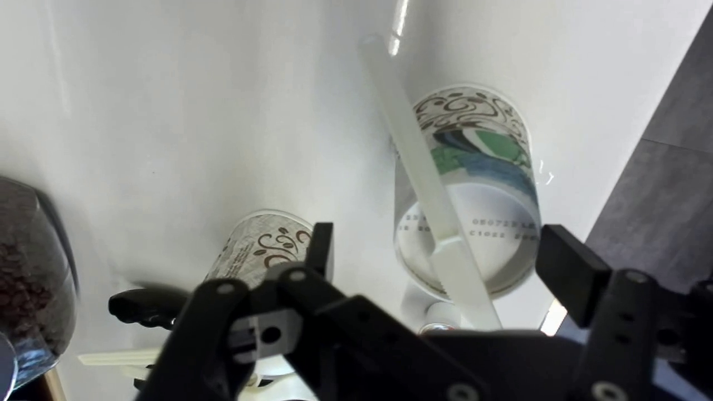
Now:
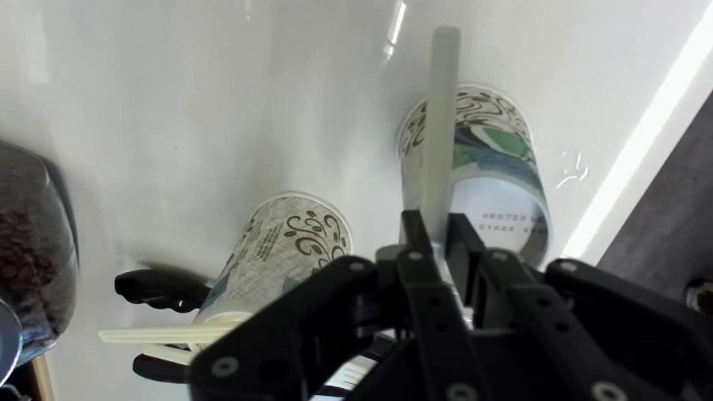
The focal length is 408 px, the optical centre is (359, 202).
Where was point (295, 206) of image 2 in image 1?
[268, 224]
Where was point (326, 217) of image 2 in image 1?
[299, 233]
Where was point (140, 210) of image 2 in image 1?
[128, 233]
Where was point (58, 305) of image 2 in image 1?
[54, 328]
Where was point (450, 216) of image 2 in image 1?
moved
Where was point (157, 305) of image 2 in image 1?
[148, 324]
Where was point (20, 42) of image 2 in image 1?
[4, 83]
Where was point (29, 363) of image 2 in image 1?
[43, 380]
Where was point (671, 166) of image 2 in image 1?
[686, 151]
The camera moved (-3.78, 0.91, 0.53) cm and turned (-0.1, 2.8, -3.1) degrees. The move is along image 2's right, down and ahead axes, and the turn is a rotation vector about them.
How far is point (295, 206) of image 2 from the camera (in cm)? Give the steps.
Match in image 1: (268, 224)
Lens distortion: small
Without the rotation = (268, 224) rotated by (0.1, -2.8, 3.1) degrees = (246, 218)
Disparity in x = 246 - 295 = -49 px
Pixels from centre = 246 - 359 = -113 px
Depth = (focal length * move right - pixels from centre * move ahead) / disparity = (408 * (-3.78) - (-113) * 0.53) / (-49) = (-1542.24 - (-59.89)) / (-49) = -1482.35 / (-49) = 30.3 cm
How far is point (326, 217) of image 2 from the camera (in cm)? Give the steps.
Match in image 1: (299, 233)
Lens distortion: small
Without the rotation = (299, 233) rotated by (0.1, -2.8, 3.1) degrees = (277, 229)
Disparity in x = 277 - 326 = -49 px
Pixels from centre = 277 - 359 = -82 px
Depth = (focal length * move right - pixels from centre * move ahead) / disparity = (408 * (-3.78) - (-82) * 0.53) / (-49) = (-1542.24 - (-43.46)) / (-49) = -1498.78 / (-49) = 30.6 cm
